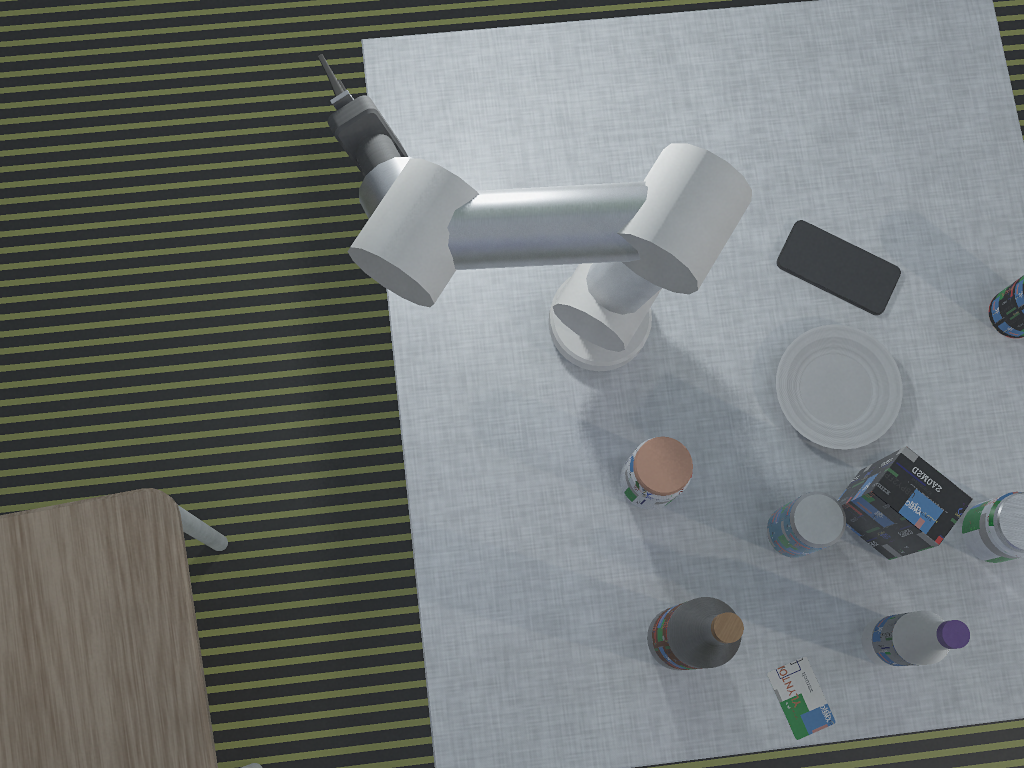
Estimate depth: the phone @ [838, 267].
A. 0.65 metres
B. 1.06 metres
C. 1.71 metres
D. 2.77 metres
C. 1.71 metres
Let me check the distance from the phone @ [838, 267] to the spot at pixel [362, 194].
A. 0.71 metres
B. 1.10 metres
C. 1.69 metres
A. 0.71 metres
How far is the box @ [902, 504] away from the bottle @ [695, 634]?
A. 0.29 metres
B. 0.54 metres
A. 0.29 metres
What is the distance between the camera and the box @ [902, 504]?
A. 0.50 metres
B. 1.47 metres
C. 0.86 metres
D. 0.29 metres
B. 1.47 metres
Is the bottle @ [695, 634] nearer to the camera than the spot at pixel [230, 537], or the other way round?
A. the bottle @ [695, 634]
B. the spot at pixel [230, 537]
A. the bottle @ [695, 634]
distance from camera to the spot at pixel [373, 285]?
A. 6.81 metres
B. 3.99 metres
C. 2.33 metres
C. 2.33 metres
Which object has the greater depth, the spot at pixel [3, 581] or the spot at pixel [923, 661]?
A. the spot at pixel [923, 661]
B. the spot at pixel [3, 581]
B. the spot at pixel [3, 581]
